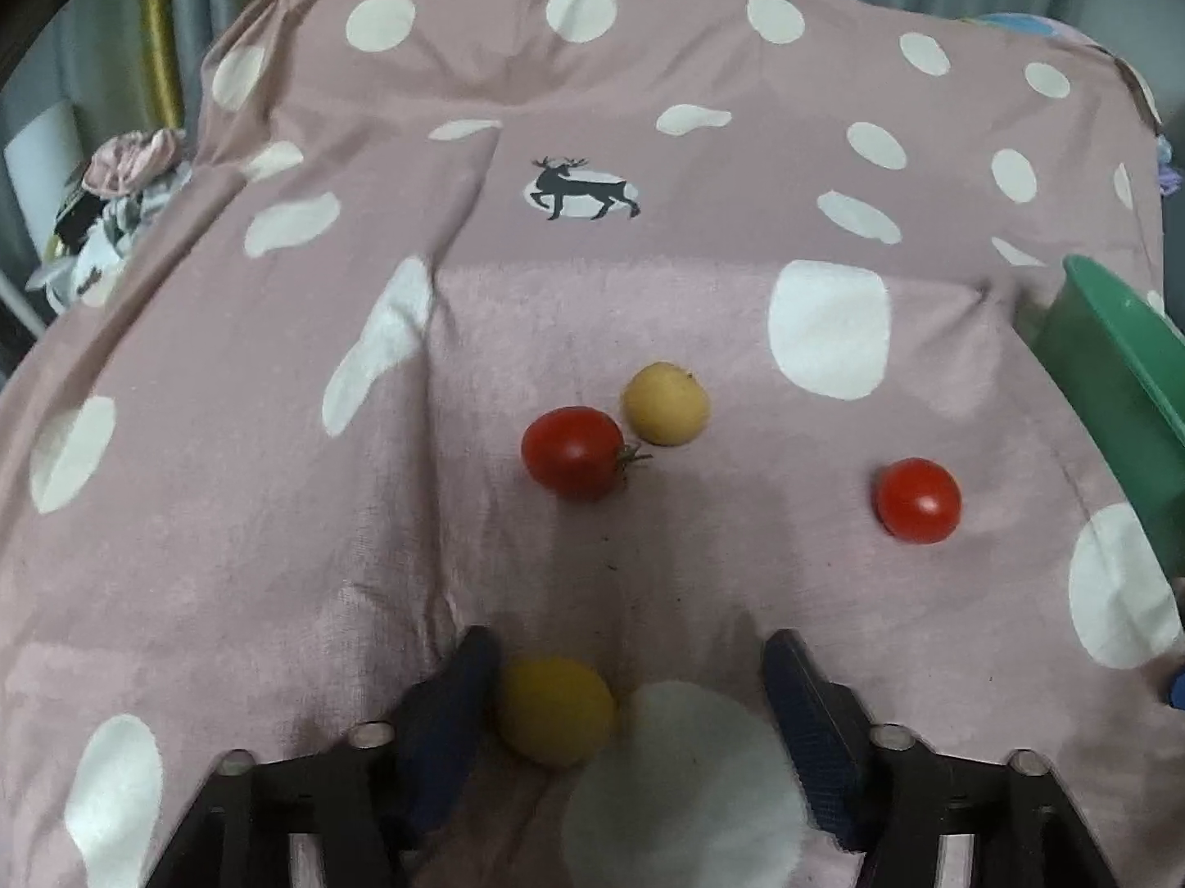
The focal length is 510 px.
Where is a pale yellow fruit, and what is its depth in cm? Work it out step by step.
Location: (664, 403)
Endpoints: (637, 373), (692, 439)
Apparent size = √((692 − 637)² + (439 − 373)²) = 86 px
True size ≈ 2.7 cm
Distance = focal length × true size ÷ apparent size = 510 × 2.7 ÷ 86 = 16.0 cm
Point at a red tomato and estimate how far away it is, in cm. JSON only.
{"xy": [919, 498], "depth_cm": 14.3}
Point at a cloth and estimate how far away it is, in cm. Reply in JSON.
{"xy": [255, 488], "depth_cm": 14.1}
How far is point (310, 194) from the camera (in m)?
0.24
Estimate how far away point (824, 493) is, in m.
0.16
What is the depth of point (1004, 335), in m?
0.19
